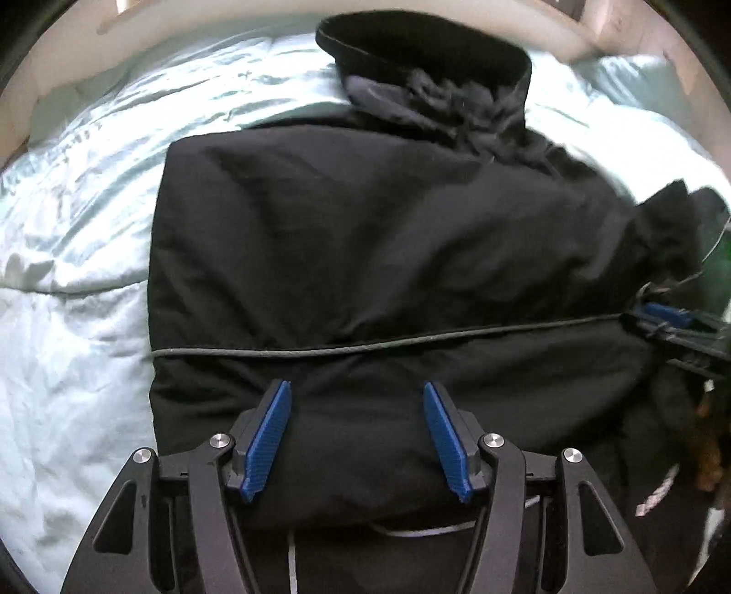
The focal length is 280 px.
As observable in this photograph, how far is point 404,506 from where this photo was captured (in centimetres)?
8.9

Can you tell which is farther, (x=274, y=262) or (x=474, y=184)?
(x=474, y=184)

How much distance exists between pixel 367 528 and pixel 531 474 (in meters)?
0.07

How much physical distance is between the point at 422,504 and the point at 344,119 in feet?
0.78

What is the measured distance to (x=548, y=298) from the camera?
131 mm

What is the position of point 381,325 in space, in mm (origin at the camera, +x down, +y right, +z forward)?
(6, 8, 117)

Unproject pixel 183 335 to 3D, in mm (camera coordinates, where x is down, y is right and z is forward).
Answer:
(11, -78, 106)

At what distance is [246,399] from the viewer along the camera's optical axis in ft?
0.34

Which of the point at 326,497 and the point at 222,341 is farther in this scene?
the point at 222,341

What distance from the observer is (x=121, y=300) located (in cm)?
12.5

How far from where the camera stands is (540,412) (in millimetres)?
110

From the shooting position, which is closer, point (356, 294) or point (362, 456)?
point (362, 456)

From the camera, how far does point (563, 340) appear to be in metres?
0.12

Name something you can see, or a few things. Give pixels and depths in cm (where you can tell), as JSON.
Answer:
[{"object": "black hooded jacket", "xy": [365, 251], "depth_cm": 12.5}, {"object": "pillow", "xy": [640, 77]}]

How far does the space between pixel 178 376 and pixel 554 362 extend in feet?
0.59

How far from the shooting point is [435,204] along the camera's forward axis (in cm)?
13.4

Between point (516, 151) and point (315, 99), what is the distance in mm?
190

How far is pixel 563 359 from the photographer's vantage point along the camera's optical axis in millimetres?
122
